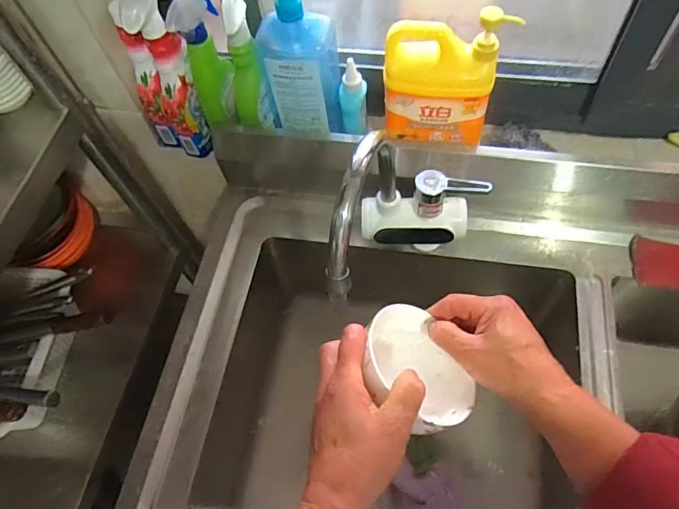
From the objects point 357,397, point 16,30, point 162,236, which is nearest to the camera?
point 357,397

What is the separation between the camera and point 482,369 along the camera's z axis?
0.39m

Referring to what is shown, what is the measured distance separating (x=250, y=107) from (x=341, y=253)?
355mm

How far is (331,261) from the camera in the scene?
0.50 metres

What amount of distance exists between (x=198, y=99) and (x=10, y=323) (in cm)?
52.3

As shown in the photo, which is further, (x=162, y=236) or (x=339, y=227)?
(x=162, y=236)

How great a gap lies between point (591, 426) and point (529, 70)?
58.0 cm

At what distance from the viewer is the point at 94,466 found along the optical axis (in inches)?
33.23

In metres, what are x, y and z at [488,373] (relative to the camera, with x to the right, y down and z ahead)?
(0.121, 0.096, 0.383)

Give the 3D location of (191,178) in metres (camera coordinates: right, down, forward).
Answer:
(-0.278, -0.143, 0.932)

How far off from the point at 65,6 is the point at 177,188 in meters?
0.37

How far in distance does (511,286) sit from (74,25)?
0.76 meters

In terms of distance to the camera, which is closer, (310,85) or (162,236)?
(310,85)

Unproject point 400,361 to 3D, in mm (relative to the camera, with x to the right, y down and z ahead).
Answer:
(58, 100, 449)

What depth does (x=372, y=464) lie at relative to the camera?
327mm

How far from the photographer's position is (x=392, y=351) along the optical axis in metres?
0.45

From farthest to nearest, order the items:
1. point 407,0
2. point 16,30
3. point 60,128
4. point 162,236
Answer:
point 162,236, point 407,0, point 60,128, point 16,30

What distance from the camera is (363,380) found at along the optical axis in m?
0.38

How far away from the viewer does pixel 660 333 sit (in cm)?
91.4

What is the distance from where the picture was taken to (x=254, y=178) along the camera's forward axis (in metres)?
0.83

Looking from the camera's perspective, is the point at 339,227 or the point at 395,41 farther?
the point at 395,41

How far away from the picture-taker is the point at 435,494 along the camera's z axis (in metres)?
0.76

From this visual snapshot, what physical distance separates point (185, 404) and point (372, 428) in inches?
16.12
